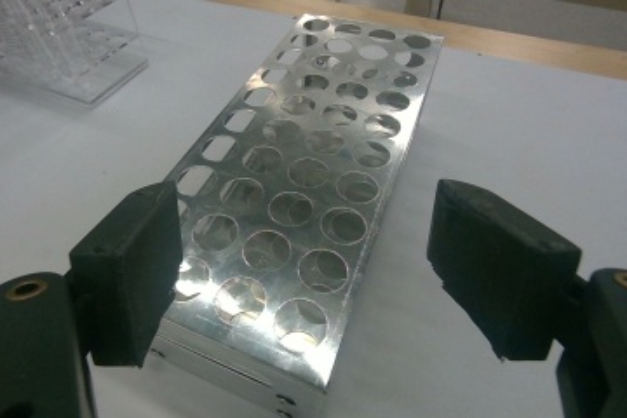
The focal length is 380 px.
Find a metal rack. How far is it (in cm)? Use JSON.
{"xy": [302, 175], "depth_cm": 17.8}
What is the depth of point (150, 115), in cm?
32.7
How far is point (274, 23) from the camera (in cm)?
42.4
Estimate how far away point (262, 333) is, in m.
0.132
